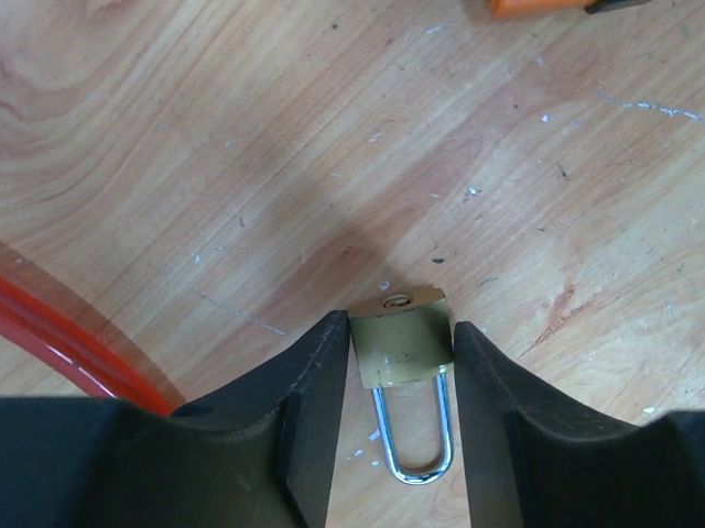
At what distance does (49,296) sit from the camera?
0.15 meters

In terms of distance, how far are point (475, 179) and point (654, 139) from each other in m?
0.06

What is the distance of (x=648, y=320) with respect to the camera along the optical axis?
0.502ft

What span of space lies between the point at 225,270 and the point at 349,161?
5.0 centimetres

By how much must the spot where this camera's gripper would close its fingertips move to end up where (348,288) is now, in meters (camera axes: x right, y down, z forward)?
(-0.016, -0.012, 0.001)

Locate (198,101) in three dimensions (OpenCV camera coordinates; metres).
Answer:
(-0.041, -0.044, 0.133)

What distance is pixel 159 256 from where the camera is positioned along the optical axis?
0.479 ft

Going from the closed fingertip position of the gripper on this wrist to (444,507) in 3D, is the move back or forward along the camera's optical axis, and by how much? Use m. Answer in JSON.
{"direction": "forward", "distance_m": 0.027}

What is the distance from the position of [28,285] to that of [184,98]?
7.2 centimetres

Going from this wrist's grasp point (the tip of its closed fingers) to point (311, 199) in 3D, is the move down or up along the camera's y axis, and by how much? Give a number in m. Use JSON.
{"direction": "up", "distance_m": 0.039}

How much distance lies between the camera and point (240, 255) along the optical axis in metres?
0.15

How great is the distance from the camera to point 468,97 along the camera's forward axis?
0.13m

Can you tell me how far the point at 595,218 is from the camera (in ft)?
0.47

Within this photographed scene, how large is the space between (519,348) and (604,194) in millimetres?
57

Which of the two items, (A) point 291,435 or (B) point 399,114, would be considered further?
(B) point 399,114

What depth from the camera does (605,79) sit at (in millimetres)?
131

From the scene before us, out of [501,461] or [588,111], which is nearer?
[501,461]

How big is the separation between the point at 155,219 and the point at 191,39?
5.0 centimetres

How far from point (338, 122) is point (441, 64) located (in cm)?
3.3

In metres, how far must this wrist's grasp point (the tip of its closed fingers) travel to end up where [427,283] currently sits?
0.02

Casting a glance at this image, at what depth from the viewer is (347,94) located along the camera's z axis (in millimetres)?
133

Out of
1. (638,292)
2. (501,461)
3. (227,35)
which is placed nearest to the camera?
(501,461)

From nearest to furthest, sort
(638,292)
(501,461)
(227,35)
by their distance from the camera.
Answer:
(501,461) < (227,35) < (638,292)

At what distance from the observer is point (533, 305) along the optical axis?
0.15 m

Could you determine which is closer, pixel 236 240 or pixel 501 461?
pixel 501 461

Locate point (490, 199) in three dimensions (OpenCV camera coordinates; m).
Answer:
(0.042, -0.020, 0.141)

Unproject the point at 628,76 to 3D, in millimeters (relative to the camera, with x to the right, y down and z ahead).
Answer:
(80, -55, 130)
